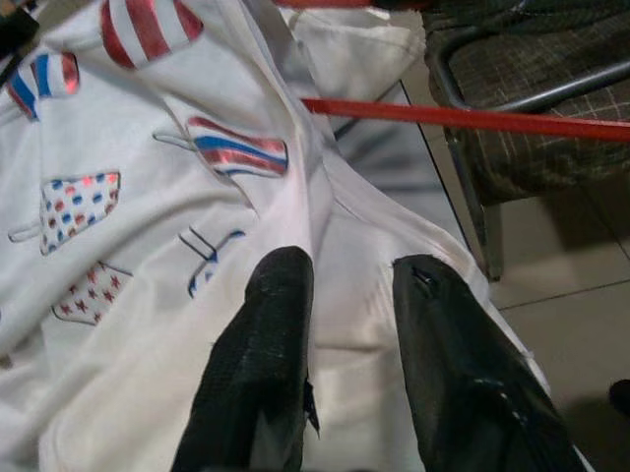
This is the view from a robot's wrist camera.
Operator: hey which is further back, point (379, 22) or point (46, 180)
Robot: Point (379, 22).
Operator: distance from camera to point (287, 165)? A rough figure will do.
Robot: 7 inches.
Operator: Along the viewing direction, how far away is point (138, 162)? A rough figure will do.
Robot: 8 inches.
